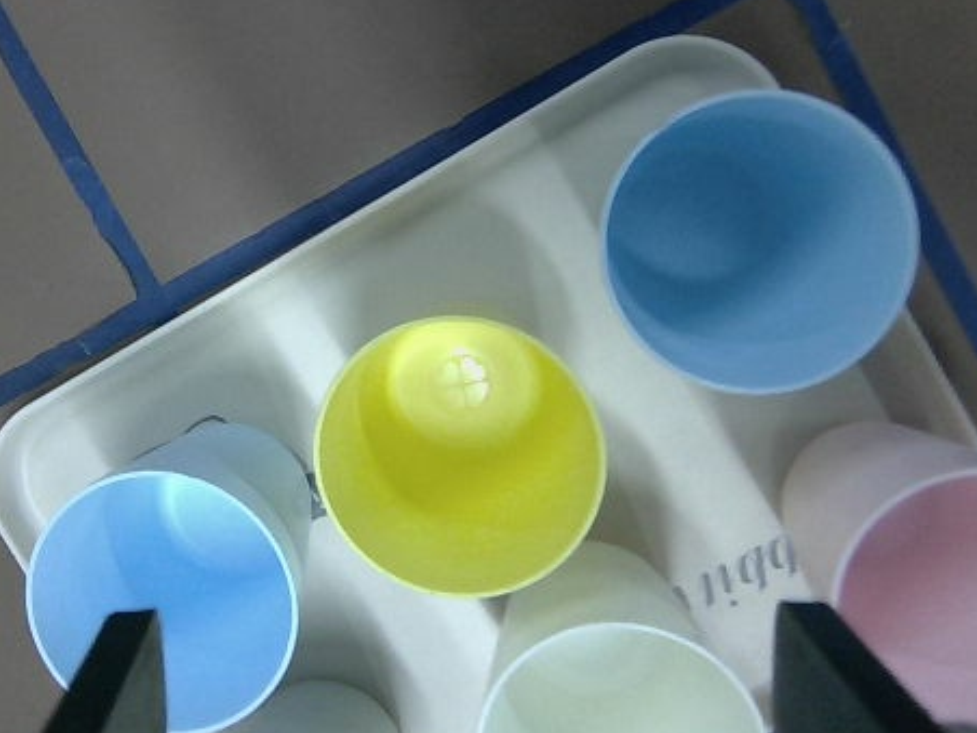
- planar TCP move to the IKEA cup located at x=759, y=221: right by 4 in, up by 2 in
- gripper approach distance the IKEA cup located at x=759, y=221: 6 in
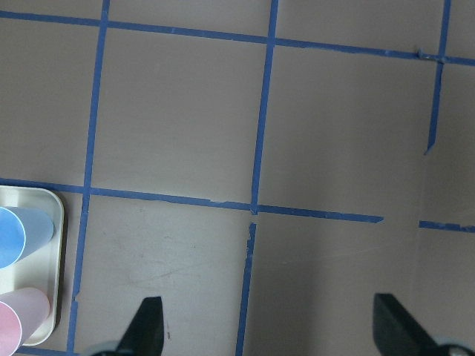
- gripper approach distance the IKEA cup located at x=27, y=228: 10 in
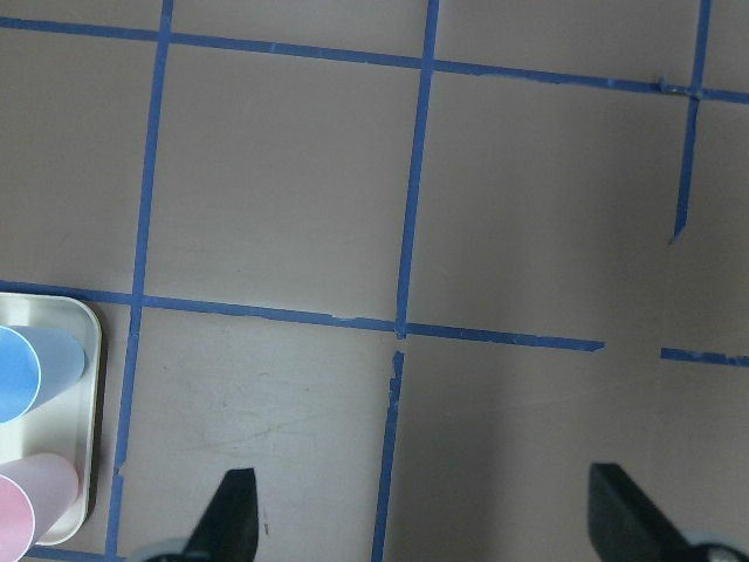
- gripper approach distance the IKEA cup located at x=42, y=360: 10 in
